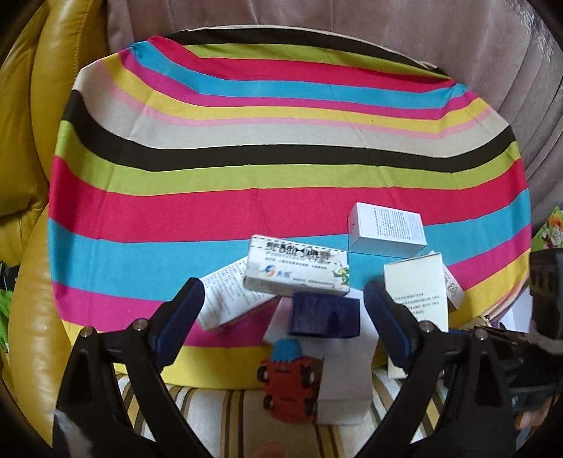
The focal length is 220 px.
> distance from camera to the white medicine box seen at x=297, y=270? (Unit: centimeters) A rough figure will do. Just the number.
14
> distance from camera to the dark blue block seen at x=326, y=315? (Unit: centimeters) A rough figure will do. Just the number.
13
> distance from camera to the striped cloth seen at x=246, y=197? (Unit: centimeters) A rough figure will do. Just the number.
25
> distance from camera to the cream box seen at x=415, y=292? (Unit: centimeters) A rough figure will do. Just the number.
14
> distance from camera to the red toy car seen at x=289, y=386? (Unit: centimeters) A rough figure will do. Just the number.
11
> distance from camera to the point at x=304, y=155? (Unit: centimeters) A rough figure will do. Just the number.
29
